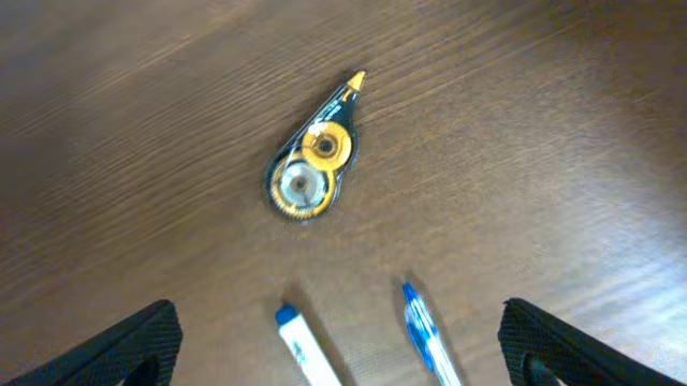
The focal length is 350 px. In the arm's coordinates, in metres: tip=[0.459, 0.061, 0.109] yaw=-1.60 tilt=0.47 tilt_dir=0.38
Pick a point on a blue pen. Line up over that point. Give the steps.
Blue pen: at (423, 331)
Going straight down, the gripper lands at: (381, 244)
Gap right in the picture: about 0.026 m
Gap up in the picture: about -0.049 m
Picture right, in the arm's axes = (cos(yaw), sin(yaw)) = (cos(-1.60), sin(-1.60)) = (-0.029, -1.000)
Picture up, in the arm's axes = (-sin(yaw), cos(yaw)) = (1.000, -0.029)
Move = gap right * picture right + gap up * picture up = 0.026 * (-0.029, -1.000) + (-0.049) * (1.000, -0.029) = (-0.050, -0.025) m
New position = tip + move = (0.459, 0.061) + (-0.050, -0.025) = (0.409, 0.036) m
Length of the move = sqrt((-0.050)^2 + (-0.025)^2) = 0.056 m
Lined up to begin with (within 0.02 m)? 0.056 >= 0.02, so no
